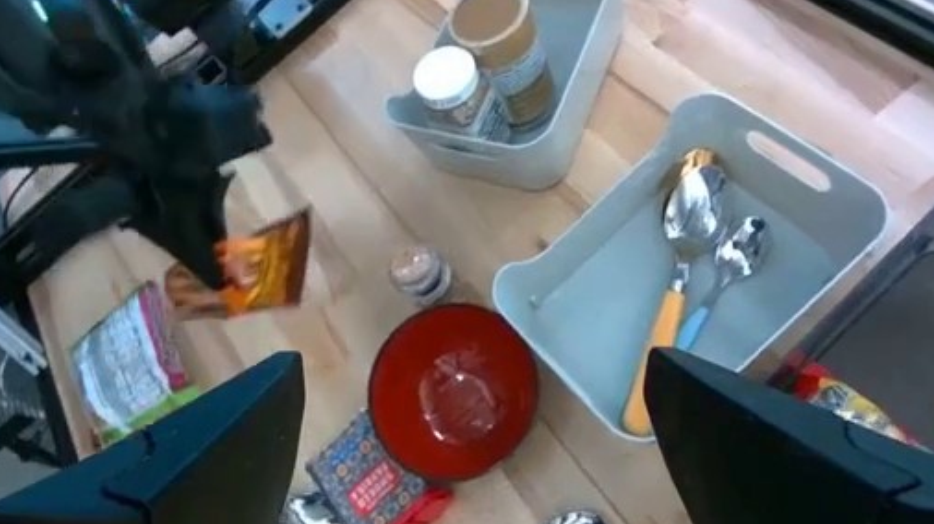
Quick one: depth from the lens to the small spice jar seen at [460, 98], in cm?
40.9 centimetres

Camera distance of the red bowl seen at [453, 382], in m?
0.415 metres

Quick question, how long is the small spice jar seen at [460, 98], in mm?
73 millimetres

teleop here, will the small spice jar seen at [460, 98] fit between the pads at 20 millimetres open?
no

